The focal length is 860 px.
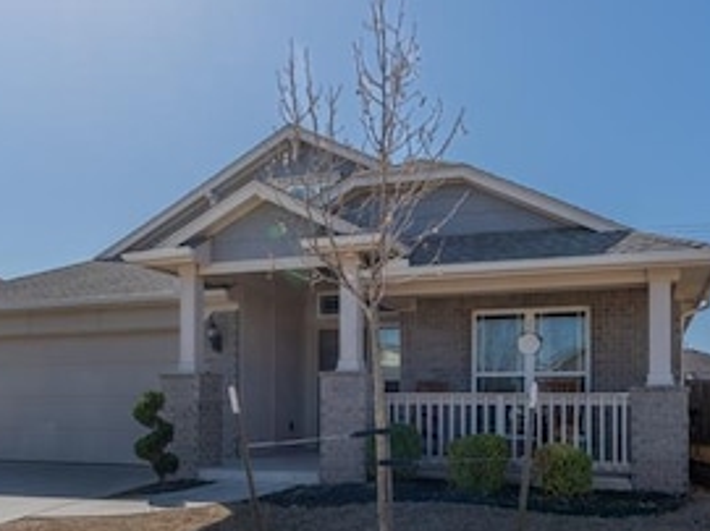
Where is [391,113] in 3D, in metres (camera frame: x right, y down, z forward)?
(0.24, -1.01, 5.98)

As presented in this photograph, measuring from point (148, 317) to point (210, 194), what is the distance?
7.95 feet

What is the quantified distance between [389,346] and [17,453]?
24.9 ft

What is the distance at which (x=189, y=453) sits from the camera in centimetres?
1204

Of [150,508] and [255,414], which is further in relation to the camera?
[255,414]

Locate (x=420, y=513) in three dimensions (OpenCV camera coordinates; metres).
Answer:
(0.65, 2.46, 8.29)

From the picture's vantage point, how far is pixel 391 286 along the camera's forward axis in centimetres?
1199

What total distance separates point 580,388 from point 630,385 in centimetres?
69

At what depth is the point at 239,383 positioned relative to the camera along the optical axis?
1345 centimetres

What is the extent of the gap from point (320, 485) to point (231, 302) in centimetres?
384

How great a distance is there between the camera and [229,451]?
1264 cm

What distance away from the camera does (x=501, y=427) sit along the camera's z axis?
428 inches

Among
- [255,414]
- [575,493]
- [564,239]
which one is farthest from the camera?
[255,414]

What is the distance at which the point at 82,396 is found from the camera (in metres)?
15.2

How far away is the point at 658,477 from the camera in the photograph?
9.95 meters

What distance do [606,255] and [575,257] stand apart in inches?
14.6

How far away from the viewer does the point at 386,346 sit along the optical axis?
13554 millimetres

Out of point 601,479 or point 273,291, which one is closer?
point 601,479

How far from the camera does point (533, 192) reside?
1263 centimetres

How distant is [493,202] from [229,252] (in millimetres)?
4018

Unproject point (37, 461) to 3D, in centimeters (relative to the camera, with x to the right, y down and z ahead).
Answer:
(-580, 360, 1533)

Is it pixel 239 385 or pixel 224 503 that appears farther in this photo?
pixel 239 385

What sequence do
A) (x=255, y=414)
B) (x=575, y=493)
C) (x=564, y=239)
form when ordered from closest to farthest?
(x=575, y=493) < (x=564, y=239) < (x=255, y=414)
